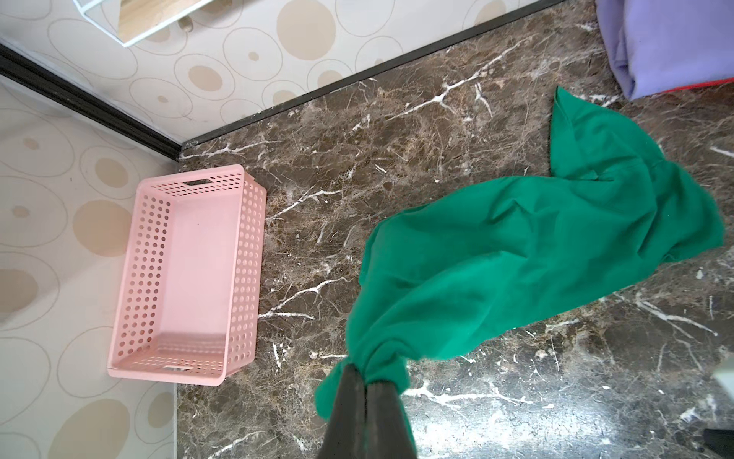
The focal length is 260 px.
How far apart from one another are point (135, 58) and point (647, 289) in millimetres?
864

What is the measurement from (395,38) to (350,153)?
0.756 ft

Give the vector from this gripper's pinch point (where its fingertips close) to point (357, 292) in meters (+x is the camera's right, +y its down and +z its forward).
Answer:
(-0.012, 0.051, 0.350)

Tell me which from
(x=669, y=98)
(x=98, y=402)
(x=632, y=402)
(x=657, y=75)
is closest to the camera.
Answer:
(x=632, y=402)

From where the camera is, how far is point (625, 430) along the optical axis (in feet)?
1.050

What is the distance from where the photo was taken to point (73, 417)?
394 millimetres

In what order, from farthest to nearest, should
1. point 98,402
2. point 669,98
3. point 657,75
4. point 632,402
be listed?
point 98,402, point 669,98, point 657,75, point 632,402

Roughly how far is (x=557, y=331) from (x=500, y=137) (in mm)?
290

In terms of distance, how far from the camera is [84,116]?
1.644 ft

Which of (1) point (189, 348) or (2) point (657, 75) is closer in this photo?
(2) point (657, 75)

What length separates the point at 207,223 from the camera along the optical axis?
54.7cm

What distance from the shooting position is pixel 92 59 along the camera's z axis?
0.439m

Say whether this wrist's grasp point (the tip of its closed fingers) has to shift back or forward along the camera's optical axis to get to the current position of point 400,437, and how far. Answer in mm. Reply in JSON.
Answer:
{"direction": "back", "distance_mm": 34}

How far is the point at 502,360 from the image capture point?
1.206 feet

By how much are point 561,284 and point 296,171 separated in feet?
1.573

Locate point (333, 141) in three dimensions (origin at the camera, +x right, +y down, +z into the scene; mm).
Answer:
(-61, -165, 513)

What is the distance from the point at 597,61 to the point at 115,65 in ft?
2.688

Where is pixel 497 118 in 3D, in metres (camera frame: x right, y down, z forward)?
(0.227, -0.178, 0.438)

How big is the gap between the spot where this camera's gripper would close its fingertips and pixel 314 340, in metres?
0.383

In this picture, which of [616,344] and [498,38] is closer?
[616,344]

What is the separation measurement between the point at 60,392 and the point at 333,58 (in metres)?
0.696

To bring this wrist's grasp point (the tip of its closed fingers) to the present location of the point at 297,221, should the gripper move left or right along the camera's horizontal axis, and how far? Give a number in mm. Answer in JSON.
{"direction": "left", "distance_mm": 130}

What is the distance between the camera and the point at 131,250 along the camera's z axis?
0.488 m

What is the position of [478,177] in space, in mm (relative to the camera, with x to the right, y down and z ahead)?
(189, -81, 427)

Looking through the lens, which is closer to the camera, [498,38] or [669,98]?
[669,98]

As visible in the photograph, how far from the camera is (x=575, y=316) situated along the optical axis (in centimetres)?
35.5

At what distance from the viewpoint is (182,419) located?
48.3 cm
